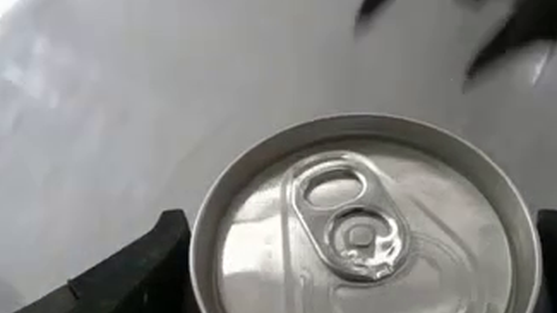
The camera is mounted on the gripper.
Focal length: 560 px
From this vantage point, how far off is the point at 484,38 in cm?
46.4
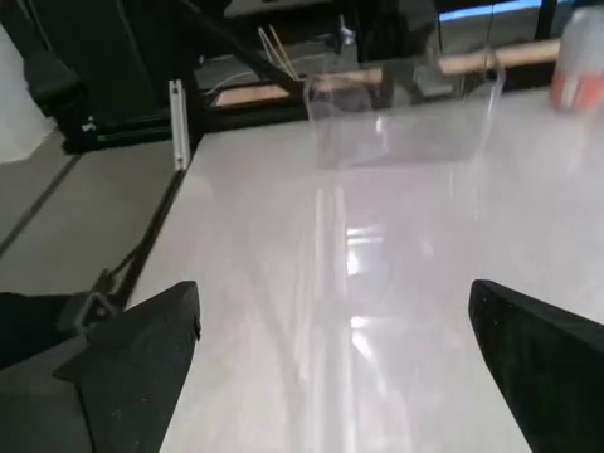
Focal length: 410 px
From this vantage point, how far off is the point at 468,252 in cm?
43.7
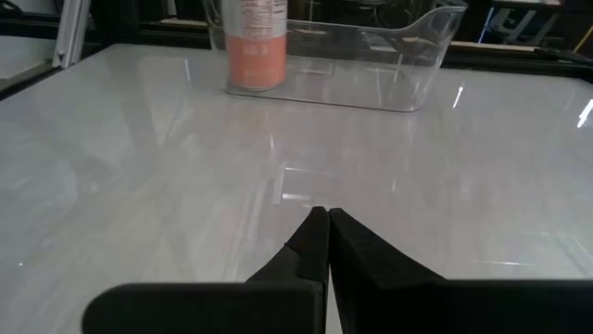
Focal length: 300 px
From this vantage point, how far off is the point at 443,247 in cm?
18.6
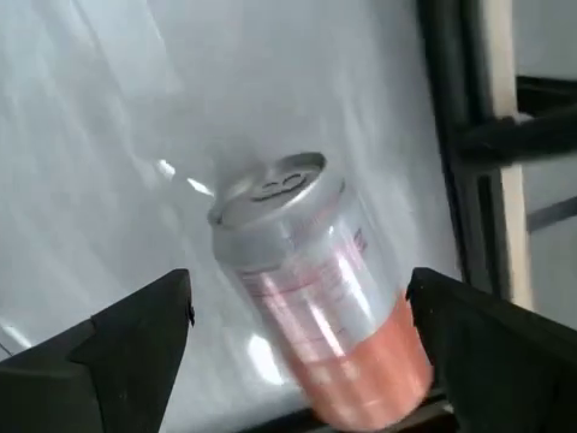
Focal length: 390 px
From this vantage point, how far off is the point at 338,261 in cm?
16.4
